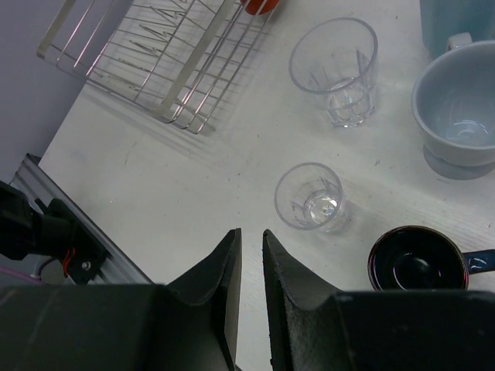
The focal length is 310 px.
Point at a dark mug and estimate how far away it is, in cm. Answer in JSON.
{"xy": [413, 256], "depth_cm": 27.3}
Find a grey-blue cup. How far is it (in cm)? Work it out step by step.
Position in the image: (454, 90)
Edge pixels: (453, 36), (453, 165)
Size in the image = 165 - 36 = 129 px
Actual size: about 10.3 cm
Depth = focal length * actual size / size in the image = 310 * 10.3 / 129 = 24.8 cm
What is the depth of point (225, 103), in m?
0.45
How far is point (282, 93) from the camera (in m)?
0.41
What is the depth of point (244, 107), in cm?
43.0
